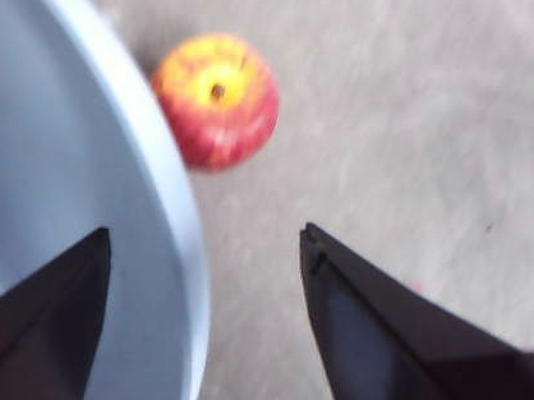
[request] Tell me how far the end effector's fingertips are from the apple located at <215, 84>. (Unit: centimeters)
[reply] 17.5
